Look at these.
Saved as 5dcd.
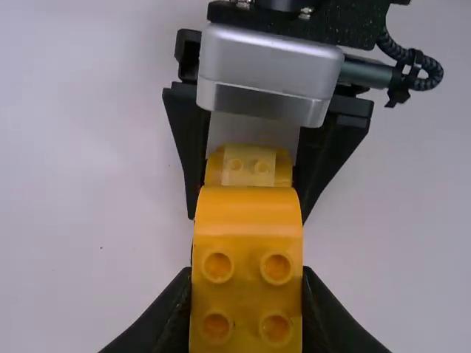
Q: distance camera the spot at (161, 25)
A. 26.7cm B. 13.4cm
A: A
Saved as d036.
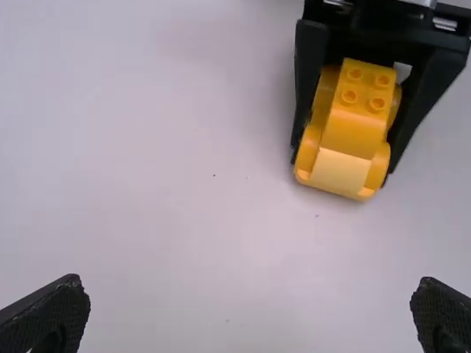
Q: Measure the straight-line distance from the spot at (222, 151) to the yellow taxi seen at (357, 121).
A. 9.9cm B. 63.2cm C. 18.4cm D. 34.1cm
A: A
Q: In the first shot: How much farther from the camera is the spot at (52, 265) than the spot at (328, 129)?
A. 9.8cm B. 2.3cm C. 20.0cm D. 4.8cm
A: D
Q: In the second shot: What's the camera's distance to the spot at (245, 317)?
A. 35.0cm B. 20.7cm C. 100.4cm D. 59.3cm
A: B
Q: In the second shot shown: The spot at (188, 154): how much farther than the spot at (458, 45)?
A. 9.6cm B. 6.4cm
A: B
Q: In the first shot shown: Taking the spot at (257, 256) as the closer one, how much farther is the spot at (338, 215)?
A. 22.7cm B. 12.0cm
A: B
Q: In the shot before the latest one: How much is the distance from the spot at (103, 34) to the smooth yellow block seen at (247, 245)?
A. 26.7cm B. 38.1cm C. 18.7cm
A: A
